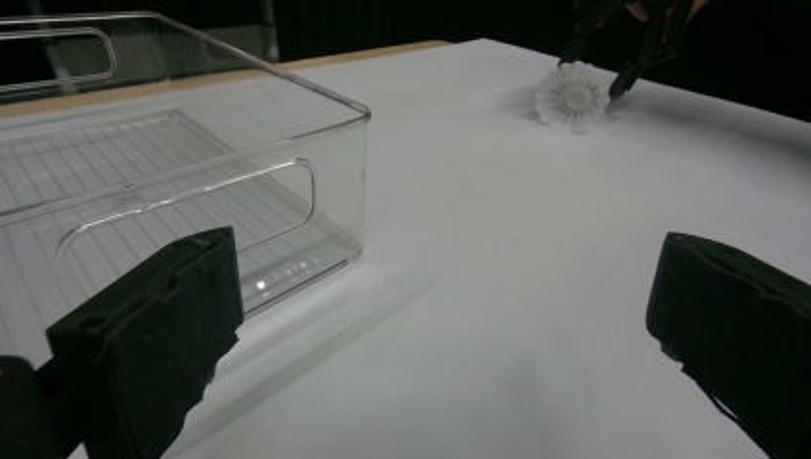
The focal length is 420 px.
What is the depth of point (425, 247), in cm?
23.5
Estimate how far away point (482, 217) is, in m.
0.27
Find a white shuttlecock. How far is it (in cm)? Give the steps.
Location: (572, 100)
Opposite edges: (539, 84), (606, 109)
Size in pixels = sqrt((606 - 539)^2 + (109 - 84)^2) = 72 px
Physical size ≈ 6.6 cm
Depth = focal length * physical size / size in pixels = 420 * 6.6 / 72 = 38.5 cm
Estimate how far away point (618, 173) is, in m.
0.33
